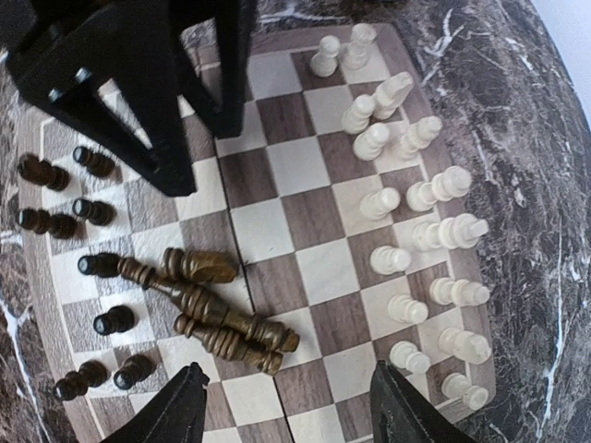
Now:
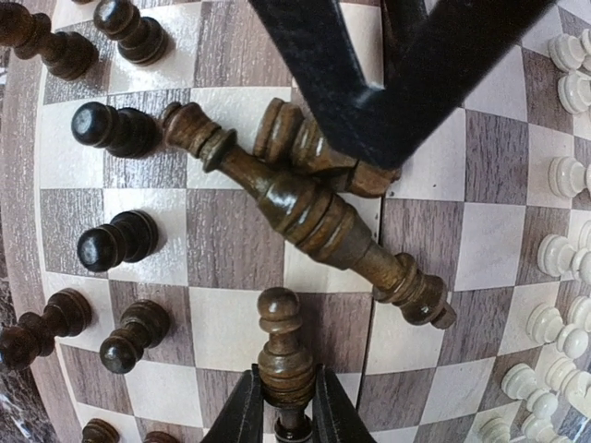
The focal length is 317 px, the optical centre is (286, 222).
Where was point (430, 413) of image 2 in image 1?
[338, 392]
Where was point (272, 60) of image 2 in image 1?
[167, 209]
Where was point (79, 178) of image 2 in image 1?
[84, 294]
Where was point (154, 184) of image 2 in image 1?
[126, 289]
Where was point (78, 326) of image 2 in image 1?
[99, 379]
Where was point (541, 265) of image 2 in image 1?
[375, 270]
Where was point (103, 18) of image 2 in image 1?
[78, 212]
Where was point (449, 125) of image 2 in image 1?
[270, 212]
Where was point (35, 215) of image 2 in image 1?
[61, 320]
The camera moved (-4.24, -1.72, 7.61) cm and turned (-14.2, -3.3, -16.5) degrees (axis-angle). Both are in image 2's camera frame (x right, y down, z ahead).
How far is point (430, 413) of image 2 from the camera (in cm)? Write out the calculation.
Same point in image 1: (338, 392)
Lens distortion: too large to triangulate
Depth: about 10.4 cm
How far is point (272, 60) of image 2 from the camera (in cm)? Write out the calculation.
Same point in image 1: (167, 209)
Lens distortion: too large to triangulate
Depth: about 8.5 cm
